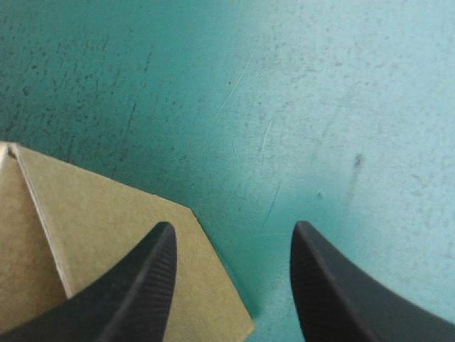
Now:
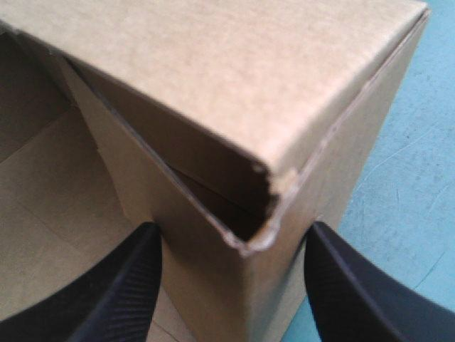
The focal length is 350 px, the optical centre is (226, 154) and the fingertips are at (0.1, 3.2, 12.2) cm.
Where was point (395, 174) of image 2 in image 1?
[228, 127]
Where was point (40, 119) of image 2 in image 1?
out of view
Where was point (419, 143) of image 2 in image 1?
[240, 85]
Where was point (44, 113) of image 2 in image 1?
out of view
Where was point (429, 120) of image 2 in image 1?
[243, 55]
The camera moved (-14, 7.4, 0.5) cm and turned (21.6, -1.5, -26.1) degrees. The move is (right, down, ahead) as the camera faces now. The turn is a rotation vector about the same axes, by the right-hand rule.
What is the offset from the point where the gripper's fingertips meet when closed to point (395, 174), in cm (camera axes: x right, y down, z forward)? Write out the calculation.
In image 1: (228, 127)
Lens distortion: small
With the camera's turn undone = (228, 127) rotated by (-21.6, 1.5, 26.1) degrees = (219, 264)
Parallax in x = 219 - 395 = -176 px
Pixels from centre = 219 - 226 = -7 px
Depth = (focal length * move right - pixels from centre * move ahead) / parallax = (350 * (-14) - (-7) * 0.5) / (-176) = (-4900 - (-3.5)) / (-176) = -4896.5 / (-176) = 27.8 cm
Right of the camera ~ 13.3 cm
Down from the camera ~ 1.5 cm
From the fingertips = (right, down, depth) - fingertips = (13.3, 1.5, 27.8) - (0.1, 3.2, 12.2) = (13.2, -1.7, 15.6) cm
Between the fingers? no
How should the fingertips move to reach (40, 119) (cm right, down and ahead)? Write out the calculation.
In image 1: out of view, so can't triangulate
Depth ~ 31.1 cm
Right of the camera = (x - centre x) * depth / focal length = (40 - 226) * 31.1 / 350 = -16.5 cm
Down from the camera = (y - centre y) * depth / focal length = (119 - 154) * 31.1 / 350 = -3.1 cm
From the fingertips = (right, down, depth) - fingertips = (-16.5, -3.1, 31.1) - (0.1, 3.2, 12.2) = (-16.6, -6.3, 18.9) cm
Between the fingers? no
